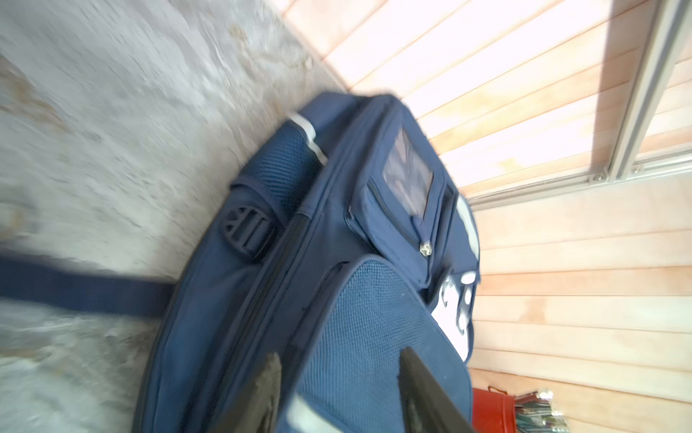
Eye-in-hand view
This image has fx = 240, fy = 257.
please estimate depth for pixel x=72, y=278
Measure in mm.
about 138 mm
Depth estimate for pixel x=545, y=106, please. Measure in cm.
about 45.9 cm
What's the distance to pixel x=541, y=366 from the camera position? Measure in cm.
about 59.9 cm
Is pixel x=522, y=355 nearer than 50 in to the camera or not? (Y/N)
Y
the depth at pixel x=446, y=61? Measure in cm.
about 39.1 cm
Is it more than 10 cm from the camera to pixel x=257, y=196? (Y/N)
Y
